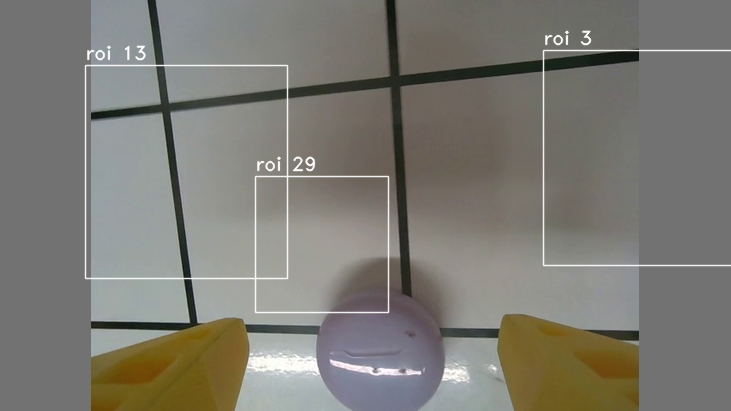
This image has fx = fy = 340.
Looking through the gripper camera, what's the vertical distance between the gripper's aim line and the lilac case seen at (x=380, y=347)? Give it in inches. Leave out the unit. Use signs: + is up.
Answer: -1.1
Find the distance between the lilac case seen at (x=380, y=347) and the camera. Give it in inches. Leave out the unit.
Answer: 4.9
